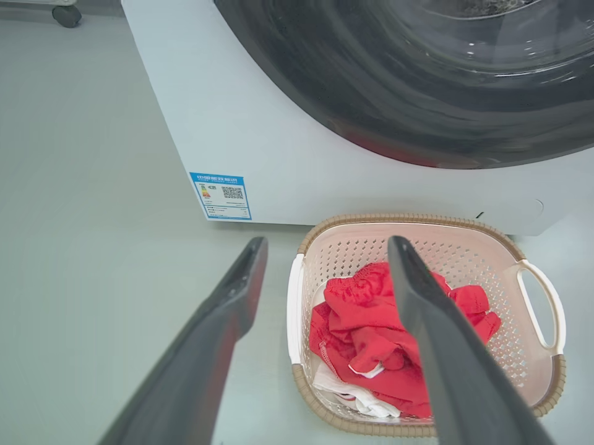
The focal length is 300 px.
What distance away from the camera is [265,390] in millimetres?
402

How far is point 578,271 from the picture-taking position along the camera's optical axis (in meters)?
0.537

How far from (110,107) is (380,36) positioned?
2.213ft

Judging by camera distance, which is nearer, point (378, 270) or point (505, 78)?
point (505, 78)

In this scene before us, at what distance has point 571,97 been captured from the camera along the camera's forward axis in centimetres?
26.6

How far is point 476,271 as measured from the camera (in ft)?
1.311

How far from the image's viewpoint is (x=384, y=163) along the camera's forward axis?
37.2 cm

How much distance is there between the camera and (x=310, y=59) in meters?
0.255

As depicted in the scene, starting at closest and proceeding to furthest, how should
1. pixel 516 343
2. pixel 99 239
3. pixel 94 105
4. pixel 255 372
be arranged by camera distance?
pixel 516 343
pixel 255 372
pixel 99 239
pixel 94 105

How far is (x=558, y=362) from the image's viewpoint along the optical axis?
0.287 meters

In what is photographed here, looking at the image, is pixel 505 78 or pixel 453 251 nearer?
pixel 505 78

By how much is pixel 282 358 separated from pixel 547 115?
43.6cm

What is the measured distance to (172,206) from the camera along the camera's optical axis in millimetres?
567

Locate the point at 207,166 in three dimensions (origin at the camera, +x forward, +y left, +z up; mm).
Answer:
(409, 115, 73)

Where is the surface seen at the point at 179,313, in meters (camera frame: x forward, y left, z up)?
(0.459, 0.174, -0.135)

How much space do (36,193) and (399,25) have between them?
2.129 ft

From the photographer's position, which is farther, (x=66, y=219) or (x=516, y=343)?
(x=66, y=219)

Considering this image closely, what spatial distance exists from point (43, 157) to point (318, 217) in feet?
1.824

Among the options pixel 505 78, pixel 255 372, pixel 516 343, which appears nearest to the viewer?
pixel 505 78

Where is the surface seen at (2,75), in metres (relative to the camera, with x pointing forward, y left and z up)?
(0.761, 0.706, 0.355)

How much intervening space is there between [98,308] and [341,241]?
37.1 cm

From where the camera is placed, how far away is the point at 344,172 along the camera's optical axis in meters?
0.393

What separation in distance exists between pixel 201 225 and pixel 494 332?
48.5 centimetres
